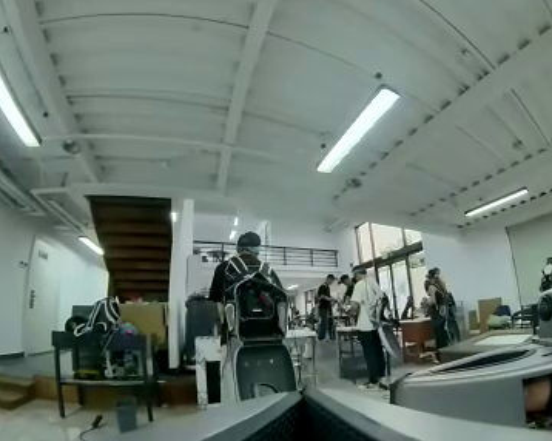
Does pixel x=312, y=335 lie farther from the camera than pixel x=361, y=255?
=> no
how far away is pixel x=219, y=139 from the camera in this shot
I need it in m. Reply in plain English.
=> I'd estimate 2.66 meters.
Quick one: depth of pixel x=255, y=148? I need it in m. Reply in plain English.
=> Roughly 2.82 meters from the viewpoint.
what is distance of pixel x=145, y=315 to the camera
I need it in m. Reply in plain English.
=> It's 2.46 meters away.
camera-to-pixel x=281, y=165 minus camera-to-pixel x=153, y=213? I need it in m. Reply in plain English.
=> My estimate is -0.51 meters.
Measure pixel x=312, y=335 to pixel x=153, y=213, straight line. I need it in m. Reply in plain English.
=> 3.05 meters
